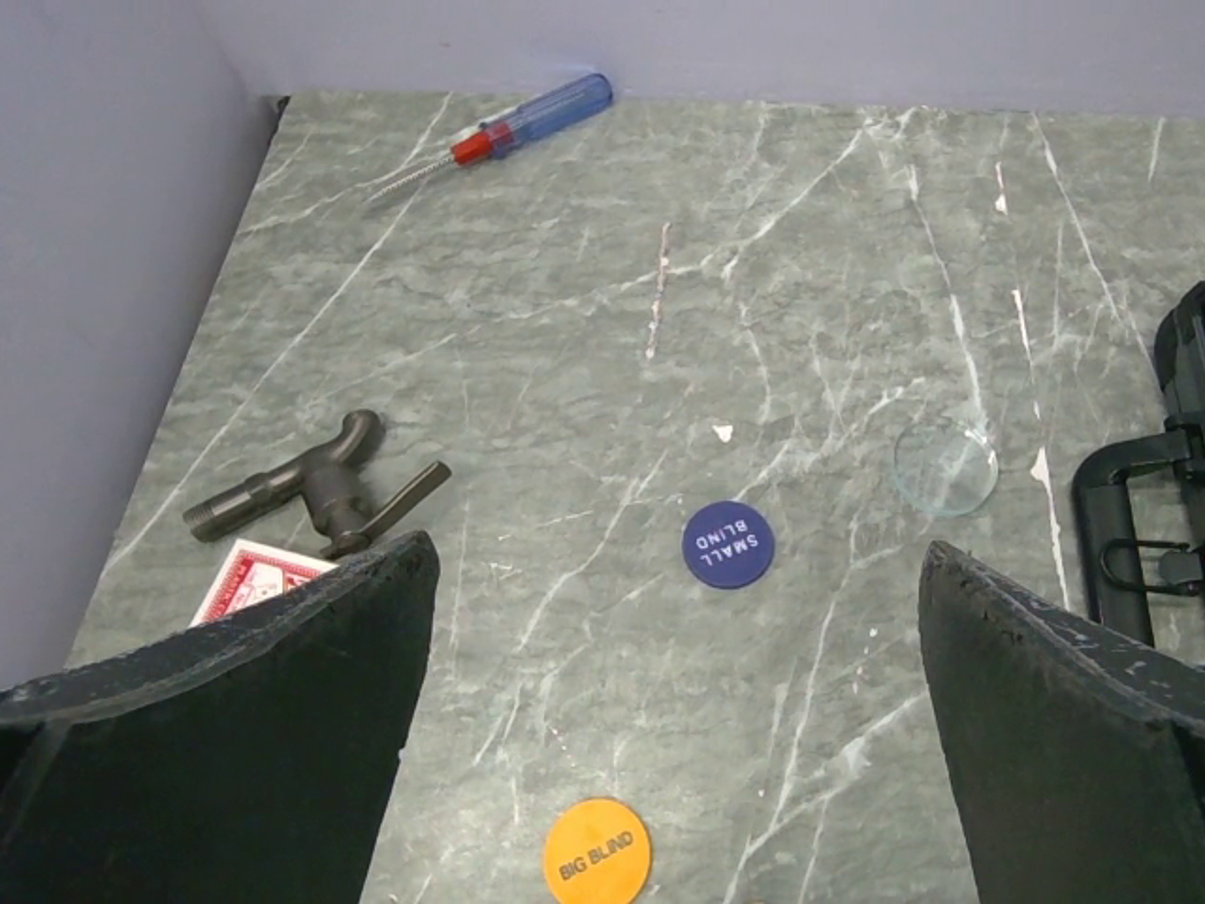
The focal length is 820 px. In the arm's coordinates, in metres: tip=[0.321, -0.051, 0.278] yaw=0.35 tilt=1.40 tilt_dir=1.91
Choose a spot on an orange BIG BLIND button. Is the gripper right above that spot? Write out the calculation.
Orange BIG BLIND button: at (597, 842)
Where the gripper would land: (683, 770)
Gap right in the picture ≈ -0.038 m
Gap up in the picture ≈ -0.031 m
Picture right, in the arm's axes = (cos(yaw), sin(yaw)) = (cos(0.35), sin(0.35)) = (0.939, 0.343)
Picture up, in the arm's axes = (-sin(yaw), cos(yaw)) = (-0.343, 0.939)
Move = gap right · picture right + gap up · picture up = -0.038 · (0.939, 0.343) + (-0.031) · (-0.343, 0.939) = (-0.025, -0.042) m
Target = tip + move = (0.321, -0.051) + (-0.025, -0.042) = (0.296, -0.093) m
Length of the move = √((-0.025)² + (-0.042)²) = 0.049 m
Lined up (within 0.02 m)? 0.049 ≥ 0.02, so no
